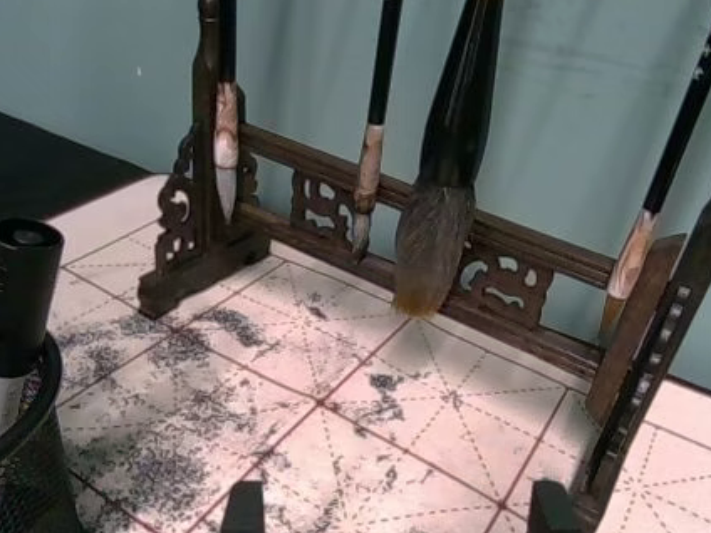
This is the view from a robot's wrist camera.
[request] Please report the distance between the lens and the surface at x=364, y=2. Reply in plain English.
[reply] 386 millimeters from the camera.
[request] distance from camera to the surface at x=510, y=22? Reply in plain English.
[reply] Looks like 350 millimeters.
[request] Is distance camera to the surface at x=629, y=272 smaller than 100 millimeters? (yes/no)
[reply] no
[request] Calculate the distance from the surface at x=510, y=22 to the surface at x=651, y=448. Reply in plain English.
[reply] That's roughly 229 millimeters.
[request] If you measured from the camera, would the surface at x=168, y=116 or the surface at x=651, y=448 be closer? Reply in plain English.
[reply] It looks like the surface at x=651, y=448 is nearer.
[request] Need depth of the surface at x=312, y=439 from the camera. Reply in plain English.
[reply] Somewhere near 302 millimeters.
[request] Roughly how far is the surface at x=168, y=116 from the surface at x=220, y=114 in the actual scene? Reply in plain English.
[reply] My estimate is 198 millimeters.
